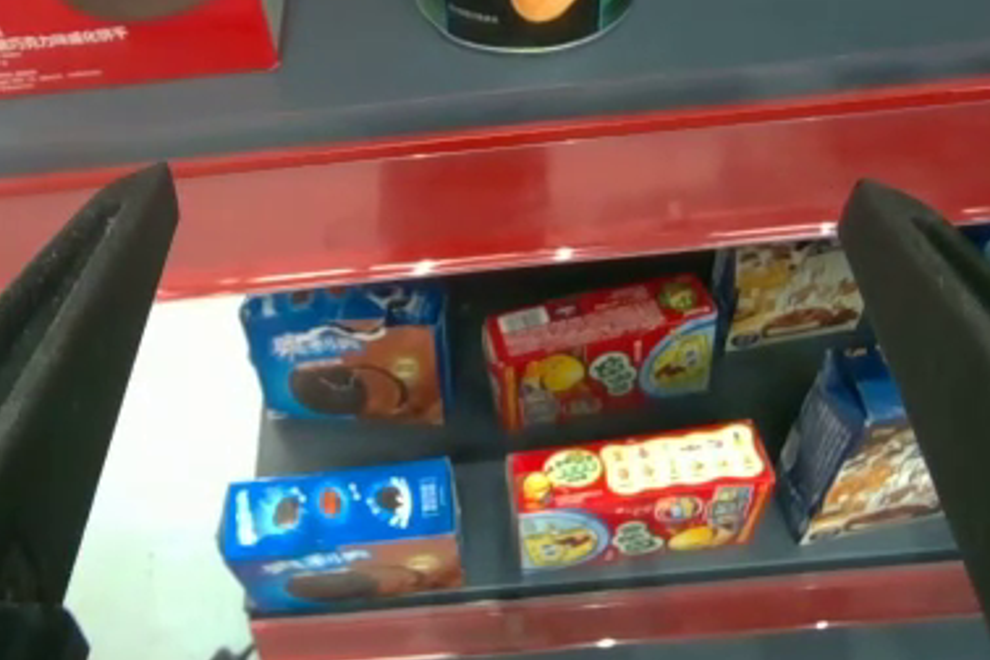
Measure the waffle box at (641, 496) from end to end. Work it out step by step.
Real size: about 14.5 cm
Endpoints: (518, 514), (772, 478)
Size in pixels = sqrt((772 - 518)^2 + (514 - 478)^2) = 257 px
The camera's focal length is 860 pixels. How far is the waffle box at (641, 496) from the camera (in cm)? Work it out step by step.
Distance from the camera = focal length * real size / size in pixels = 860 * 14.5 / 257 = 48.5 cm
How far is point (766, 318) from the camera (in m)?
0.58
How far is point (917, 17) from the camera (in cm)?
24.2
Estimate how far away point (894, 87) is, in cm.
23.2
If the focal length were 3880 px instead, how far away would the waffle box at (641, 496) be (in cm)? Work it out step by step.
Distance from the camera = focal length * real size / size in pixels = 3880 * 14.5 / 257 = 218.9 cm
